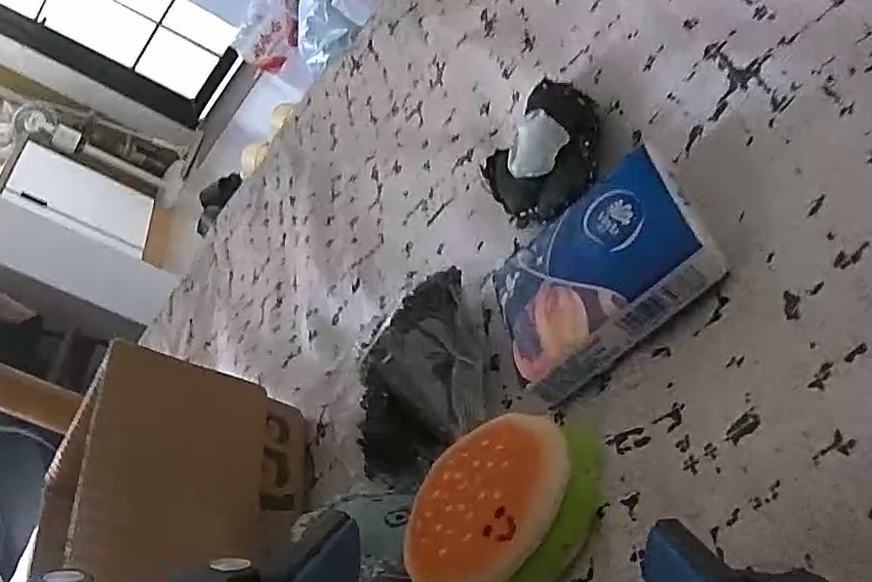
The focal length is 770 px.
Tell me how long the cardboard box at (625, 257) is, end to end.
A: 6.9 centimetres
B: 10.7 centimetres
A
